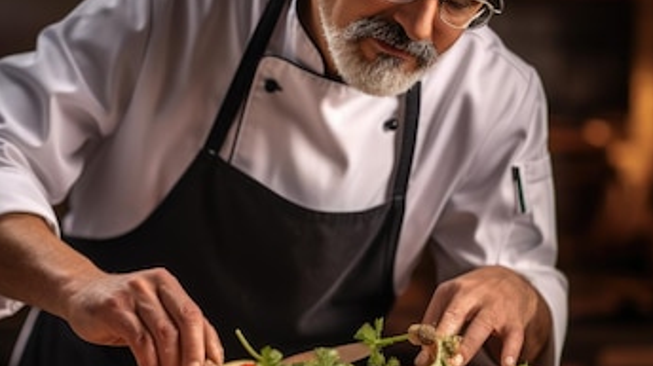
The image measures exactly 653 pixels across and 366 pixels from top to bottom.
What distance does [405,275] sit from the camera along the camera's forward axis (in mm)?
2941

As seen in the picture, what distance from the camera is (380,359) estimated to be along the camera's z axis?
7.59 feet

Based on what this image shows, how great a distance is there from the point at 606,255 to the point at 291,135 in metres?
3.80

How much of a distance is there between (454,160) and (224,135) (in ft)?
1.36

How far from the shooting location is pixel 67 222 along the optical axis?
9.74 feet

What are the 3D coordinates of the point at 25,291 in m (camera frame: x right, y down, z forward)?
(-0.44, 0.16, 2.37)

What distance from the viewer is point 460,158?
9.54 ft

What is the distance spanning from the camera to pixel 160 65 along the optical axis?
2845 mm

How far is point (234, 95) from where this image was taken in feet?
9.29

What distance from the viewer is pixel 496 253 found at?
288 centimetres

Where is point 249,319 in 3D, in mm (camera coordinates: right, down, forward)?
(-133, 237, 2813)

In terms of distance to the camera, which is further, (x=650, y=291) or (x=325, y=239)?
(x=650, y=291)

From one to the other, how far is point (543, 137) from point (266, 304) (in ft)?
2.01

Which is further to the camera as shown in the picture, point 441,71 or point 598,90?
point 598,90

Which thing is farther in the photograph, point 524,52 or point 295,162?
point 524,52

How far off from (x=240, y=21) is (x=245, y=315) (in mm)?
520

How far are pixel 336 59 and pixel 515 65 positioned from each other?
21.7 inches

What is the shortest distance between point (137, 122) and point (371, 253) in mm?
468

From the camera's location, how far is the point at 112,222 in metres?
2.87

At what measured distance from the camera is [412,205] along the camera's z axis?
290cm

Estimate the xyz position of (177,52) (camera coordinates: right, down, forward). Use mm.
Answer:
(-261, -230, 2855)
